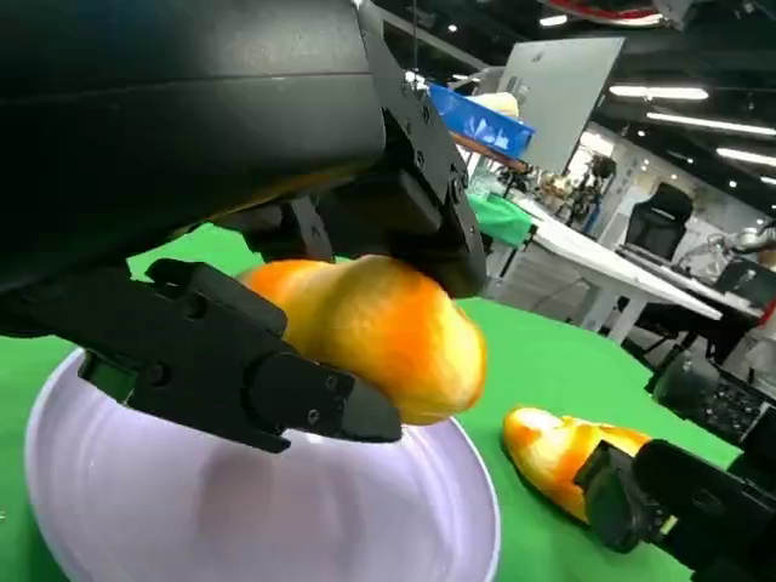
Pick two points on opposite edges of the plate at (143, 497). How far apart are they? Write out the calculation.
Real size ≈ 19.0 cm
Opposite edges: (26, 466), (483, 466)
Size in pixels = 483 - 26 = 457 px
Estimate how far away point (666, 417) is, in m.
0.496
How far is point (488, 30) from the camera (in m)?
5.560
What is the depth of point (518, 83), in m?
1.497
